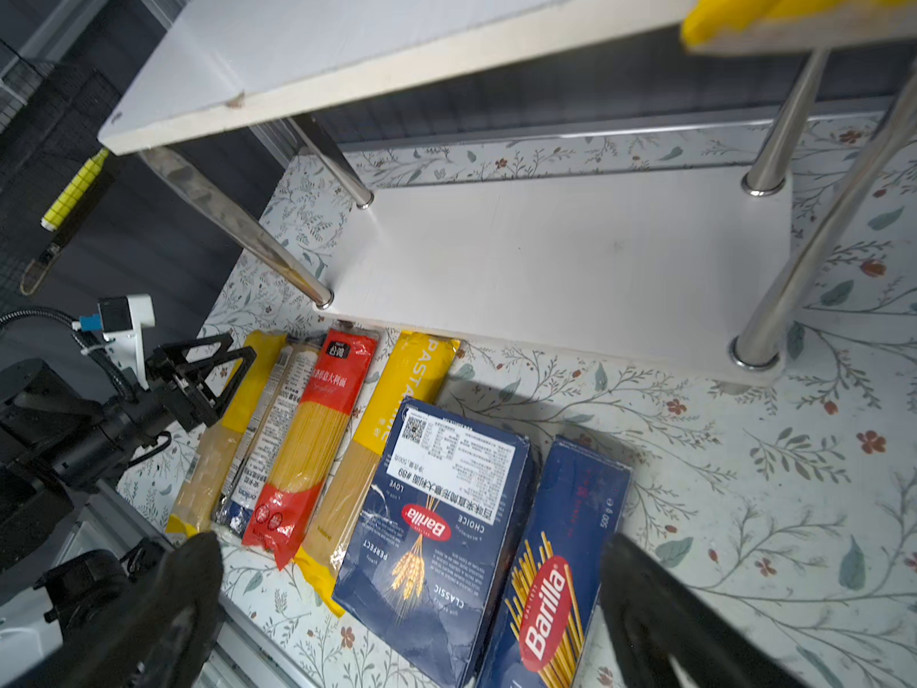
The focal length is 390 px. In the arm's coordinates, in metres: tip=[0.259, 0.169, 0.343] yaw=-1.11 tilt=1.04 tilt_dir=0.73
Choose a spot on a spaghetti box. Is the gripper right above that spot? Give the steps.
Spaghetti box: pixel (454, 481)
Going straight down, the gripper lands at: (551, 562)
Offset right in the picture ≈ -0.070 m
Offset up in the picture ≈ 0.062 m
Picture right, in the arm's axes = (cos(yaw), sin(yaw)) = (cos(-1.11), sin(-1.11)) = (0.445, -0.896)
Picture up, in the arm's axes = (-sin(yaw), cos(yaw)) = (0.896, 0.445)
Move = offset right × picture right + offset up × picture up = -0.070 × (0.445, -0.896) + 0.062 × (0.896, 0.445) = (0.024, 0.090) m
Target = tip + move = (0.259, 0.169) + (0.024, 0.090) = (0.283, 0.259) m
Length of the move = √(0.024² + 0.090²) = 0.093 m
Lined up (within 0.02 m)? 0.093 ≥ 0.02, so no
